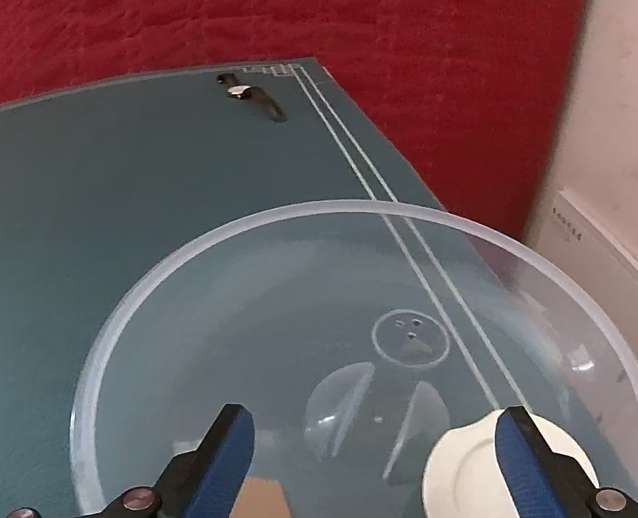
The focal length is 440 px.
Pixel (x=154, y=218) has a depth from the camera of 11.2 inches.
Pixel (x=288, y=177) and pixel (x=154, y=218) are 4.2 inches apart.
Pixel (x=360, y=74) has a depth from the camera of 26.8 inches.
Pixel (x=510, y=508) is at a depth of 4.7 inches.
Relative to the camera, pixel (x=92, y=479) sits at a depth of 4.4 inches.
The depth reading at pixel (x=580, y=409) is 6.6 inches.
